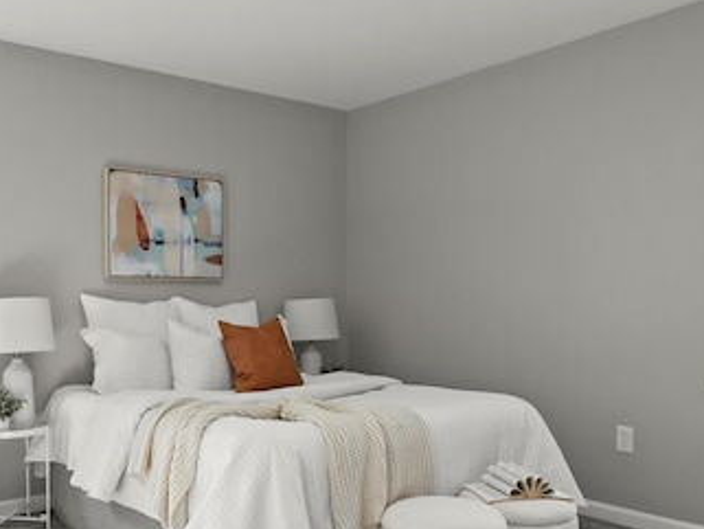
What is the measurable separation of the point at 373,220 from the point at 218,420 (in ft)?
9.35

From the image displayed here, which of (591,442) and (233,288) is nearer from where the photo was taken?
(591,442)

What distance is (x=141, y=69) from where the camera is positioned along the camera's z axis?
14.8ft

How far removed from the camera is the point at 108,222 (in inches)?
169

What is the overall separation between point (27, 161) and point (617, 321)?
3206 mm

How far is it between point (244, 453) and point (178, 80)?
2901mm

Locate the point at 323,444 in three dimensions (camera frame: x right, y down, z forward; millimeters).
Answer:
(-104, 627, 2615)

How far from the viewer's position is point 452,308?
15.9 ft

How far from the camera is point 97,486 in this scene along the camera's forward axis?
3054 mm

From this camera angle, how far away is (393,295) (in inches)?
206

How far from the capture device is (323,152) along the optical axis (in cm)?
547

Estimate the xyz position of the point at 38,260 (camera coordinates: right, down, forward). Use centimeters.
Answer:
(-171, -2, 401)

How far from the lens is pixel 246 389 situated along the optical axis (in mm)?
3854

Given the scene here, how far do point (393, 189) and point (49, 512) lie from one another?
2.98m

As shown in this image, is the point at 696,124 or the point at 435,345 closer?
the point at 696,124

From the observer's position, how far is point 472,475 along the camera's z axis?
3.09 meters

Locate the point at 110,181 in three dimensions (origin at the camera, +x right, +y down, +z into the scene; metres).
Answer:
(-1.39, -0.47, 4.32)

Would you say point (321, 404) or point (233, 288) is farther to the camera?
point (233, 288)

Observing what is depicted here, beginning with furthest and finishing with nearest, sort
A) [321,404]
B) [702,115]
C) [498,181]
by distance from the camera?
[498,181] > [702,115] > [321,404]

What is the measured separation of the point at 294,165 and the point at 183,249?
108 cm

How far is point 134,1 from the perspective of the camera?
354 centimetres

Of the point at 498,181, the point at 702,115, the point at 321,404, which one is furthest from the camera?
the point at 498,181

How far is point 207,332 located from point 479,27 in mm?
2147
